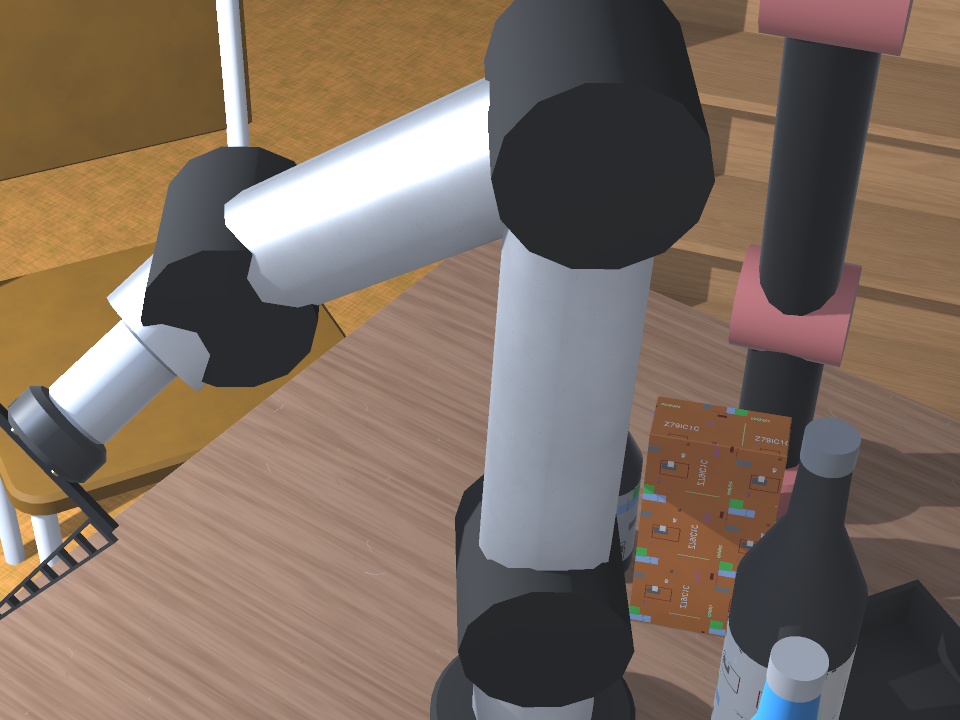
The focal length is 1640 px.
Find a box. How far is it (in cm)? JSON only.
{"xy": [703, 509], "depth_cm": 109.2}
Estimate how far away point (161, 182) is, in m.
3.096
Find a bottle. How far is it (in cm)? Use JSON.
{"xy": [799, 580], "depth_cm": 91.3}
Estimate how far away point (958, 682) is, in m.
1.131
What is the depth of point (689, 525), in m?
1.103
